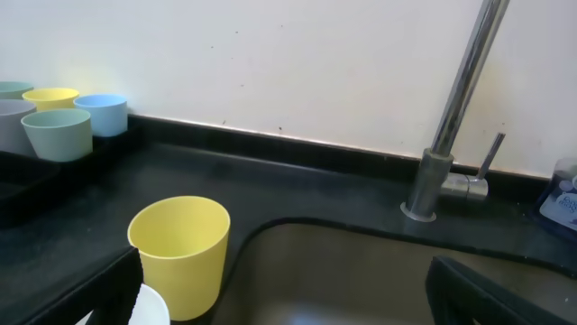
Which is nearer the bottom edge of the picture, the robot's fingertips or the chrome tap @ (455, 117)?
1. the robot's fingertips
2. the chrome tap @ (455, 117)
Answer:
1
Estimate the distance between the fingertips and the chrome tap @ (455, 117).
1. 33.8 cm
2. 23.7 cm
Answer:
1
